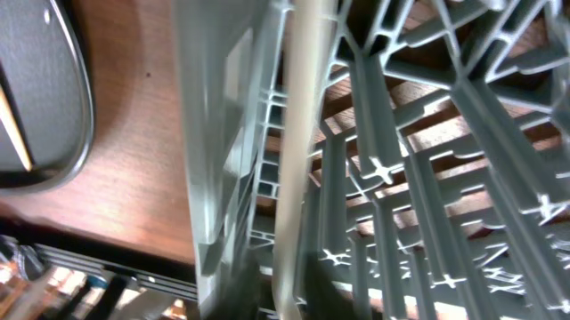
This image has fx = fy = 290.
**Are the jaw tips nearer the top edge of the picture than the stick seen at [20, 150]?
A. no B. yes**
A.

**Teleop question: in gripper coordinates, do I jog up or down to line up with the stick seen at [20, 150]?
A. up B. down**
B.

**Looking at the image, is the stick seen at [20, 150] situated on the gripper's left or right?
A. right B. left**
B.

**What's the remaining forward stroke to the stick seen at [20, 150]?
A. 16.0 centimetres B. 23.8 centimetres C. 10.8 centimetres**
A.

